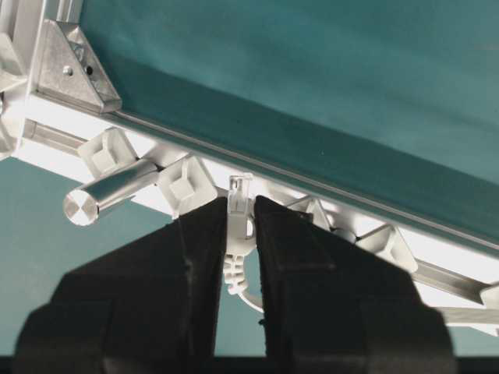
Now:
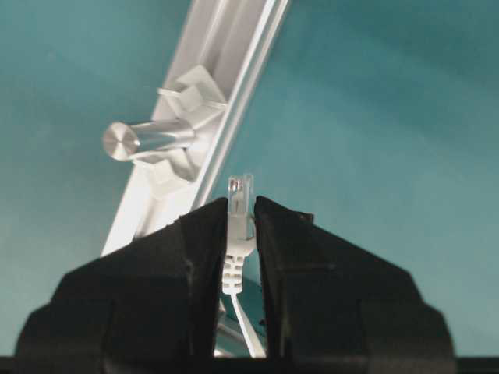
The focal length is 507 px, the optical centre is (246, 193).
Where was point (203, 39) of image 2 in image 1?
out of view
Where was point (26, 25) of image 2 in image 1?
out of view
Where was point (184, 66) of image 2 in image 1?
out of view
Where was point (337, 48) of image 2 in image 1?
out of view
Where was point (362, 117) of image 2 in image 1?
out of view
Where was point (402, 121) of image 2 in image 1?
out of view
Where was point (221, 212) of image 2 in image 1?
on the gripper
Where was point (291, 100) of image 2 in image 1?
out of view
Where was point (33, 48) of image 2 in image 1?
out of view
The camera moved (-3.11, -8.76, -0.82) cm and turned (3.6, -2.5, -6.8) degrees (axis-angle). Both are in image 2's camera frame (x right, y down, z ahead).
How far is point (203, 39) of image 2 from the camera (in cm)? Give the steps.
In image 1: out of view, so can't triangulate
Estimated depth: about 19.5 cm
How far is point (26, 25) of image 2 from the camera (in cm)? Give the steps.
In image 1: out of view, so can't triangulate
Estimated depth: about 25.1 cm
